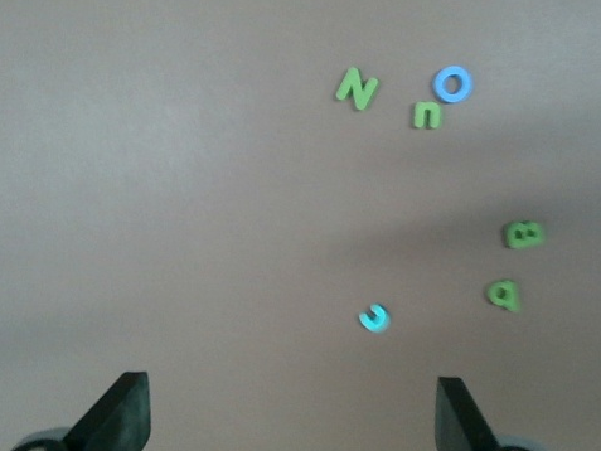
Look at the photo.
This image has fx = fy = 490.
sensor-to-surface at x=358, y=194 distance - 48.4 centimeters
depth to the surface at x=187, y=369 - 51.7 centimeters
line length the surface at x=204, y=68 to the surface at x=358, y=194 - 19.1 centimeters
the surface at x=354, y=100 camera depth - 46.7 centimeters
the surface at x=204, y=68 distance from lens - 46.4 centimeters
